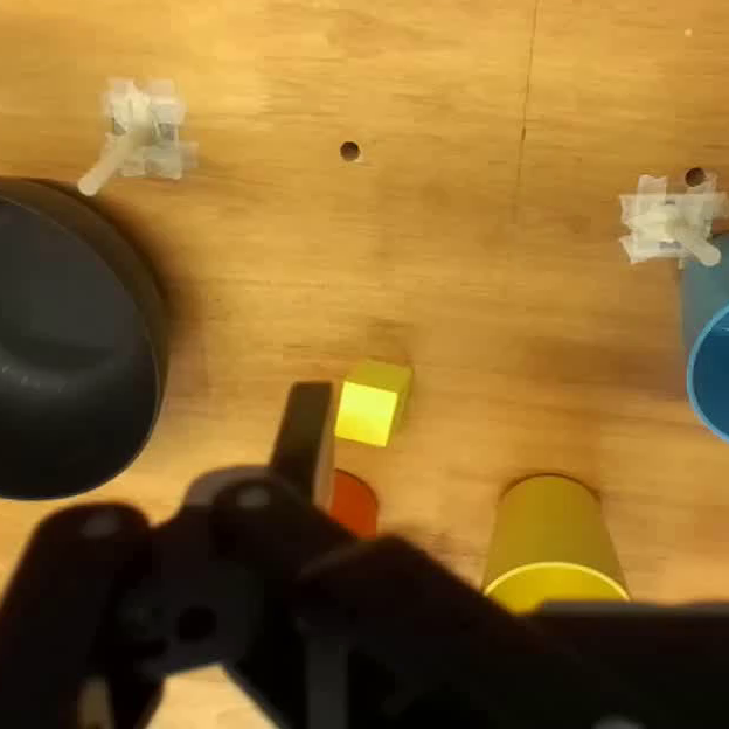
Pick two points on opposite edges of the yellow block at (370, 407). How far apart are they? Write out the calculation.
Physical size ≈ 4.4 cm
Opposite edges: (363, 444), (380, 361)
Size in the image = sqrt((380 - 363)^2 + (444 - 361)^2) = 85 px
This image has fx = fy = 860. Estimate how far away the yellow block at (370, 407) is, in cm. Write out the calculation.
Depth = focal length * physical size / size in the image = 860 * 4.4 / 85 = 44.5 cm
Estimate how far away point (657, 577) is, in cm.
49.6
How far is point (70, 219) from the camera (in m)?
0.380
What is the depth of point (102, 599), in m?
0.094
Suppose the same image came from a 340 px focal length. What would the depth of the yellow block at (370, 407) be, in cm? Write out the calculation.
Depth = focal length * physical size / size in the image = 340 * 4.4 / 85 = 17.6 cm
